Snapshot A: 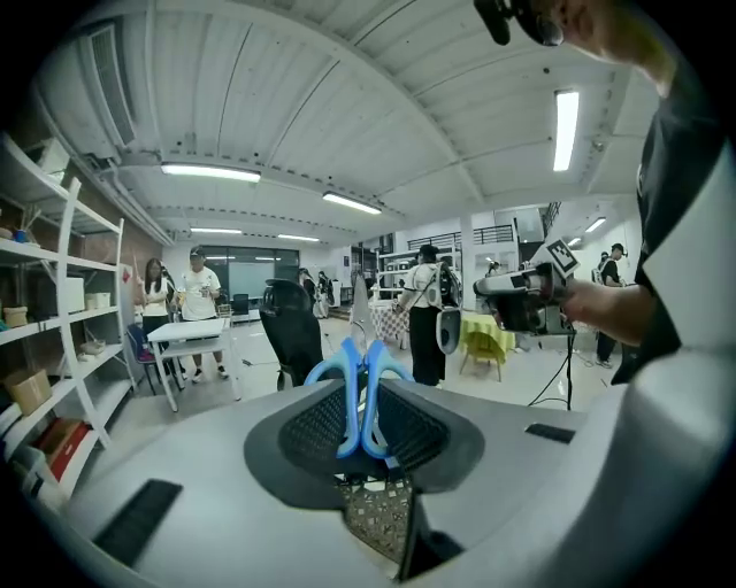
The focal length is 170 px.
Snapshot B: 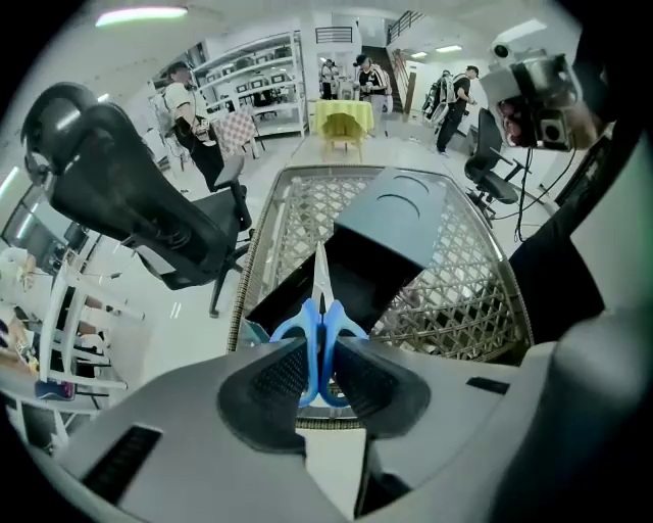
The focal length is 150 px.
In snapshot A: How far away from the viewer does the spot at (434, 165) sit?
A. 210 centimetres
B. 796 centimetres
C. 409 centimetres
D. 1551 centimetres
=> A.
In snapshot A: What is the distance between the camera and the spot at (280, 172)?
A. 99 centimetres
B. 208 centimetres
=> B.
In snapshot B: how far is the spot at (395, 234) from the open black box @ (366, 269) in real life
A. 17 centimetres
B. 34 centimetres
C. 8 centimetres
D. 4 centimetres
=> C.
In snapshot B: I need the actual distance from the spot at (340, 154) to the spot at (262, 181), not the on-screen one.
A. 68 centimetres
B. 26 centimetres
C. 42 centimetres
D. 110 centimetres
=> D.
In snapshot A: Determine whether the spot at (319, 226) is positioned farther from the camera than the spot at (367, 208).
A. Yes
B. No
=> A.
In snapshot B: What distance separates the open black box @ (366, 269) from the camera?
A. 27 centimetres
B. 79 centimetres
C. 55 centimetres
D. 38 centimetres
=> A.
